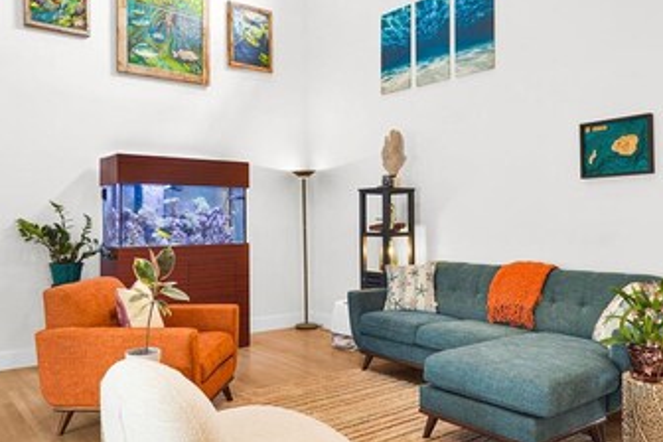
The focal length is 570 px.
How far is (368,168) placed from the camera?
6.09m

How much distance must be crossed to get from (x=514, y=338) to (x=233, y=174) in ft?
10.6

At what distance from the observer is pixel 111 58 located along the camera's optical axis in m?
5.59

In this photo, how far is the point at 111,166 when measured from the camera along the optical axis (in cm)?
518

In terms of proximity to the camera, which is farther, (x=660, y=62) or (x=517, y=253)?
(x=517, y=253)

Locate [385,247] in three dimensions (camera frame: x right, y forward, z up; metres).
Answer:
(0.51, 5.30, -0.24)

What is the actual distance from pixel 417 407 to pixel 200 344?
4.90 ft

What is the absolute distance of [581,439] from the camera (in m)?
3.27

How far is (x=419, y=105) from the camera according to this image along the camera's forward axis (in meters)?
5.48

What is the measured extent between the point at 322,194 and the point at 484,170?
91.4 inches

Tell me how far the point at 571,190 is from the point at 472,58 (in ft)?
4.94

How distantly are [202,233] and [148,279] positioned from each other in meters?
2.81

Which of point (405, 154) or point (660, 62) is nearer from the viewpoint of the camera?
point (660, 62)

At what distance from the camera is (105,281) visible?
3.83 m

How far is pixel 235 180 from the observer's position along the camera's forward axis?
18.8ft

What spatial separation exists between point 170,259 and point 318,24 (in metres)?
4.68

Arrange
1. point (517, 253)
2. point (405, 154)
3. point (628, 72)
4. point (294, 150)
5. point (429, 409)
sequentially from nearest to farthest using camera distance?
point (429, 409), point (628, 72), point (517, 253), point (405, 154), point (294, 150)

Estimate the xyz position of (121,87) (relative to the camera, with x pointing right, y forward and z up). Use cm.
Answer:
(-206, 565, 131)

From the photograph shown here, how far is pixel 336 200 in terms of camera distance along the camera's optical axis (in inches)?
257

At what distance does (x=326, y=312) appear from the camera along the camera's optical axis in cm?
667

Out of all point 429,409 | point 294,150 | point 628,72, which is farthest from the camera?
point 294,150

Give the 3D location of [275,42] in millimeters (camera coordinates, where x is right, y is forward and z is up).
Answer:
(-654, 6705, 2106)

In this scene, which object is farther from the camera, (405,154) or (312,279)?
(312,279)
